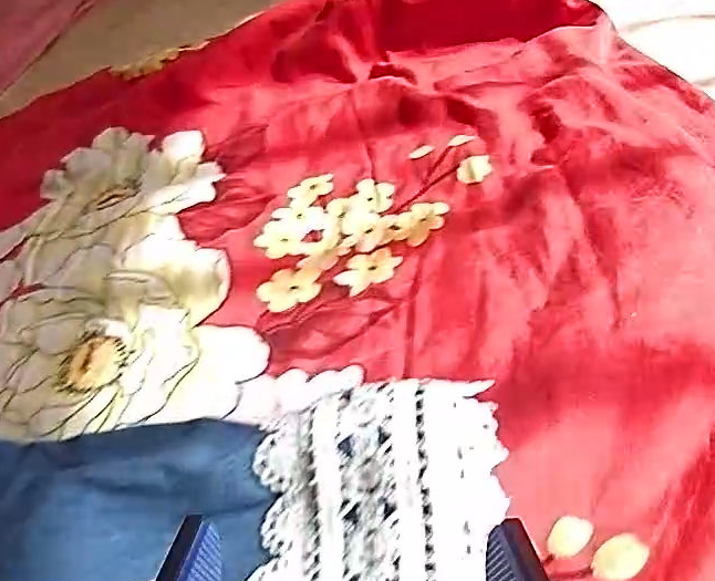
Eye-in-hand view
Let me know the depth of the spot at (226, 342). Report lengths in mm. Estimated at 283 millimetres.
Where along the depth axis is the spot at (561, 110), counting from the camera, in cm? About 32 centimetres.
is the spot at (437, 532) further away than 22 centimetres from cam no
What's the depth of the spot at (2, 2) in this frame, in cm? Maybe 96 centimetres.
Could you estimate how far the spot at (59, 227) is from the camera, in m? Close to 0.40 metres.
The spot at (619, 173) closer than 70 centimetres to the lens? yes
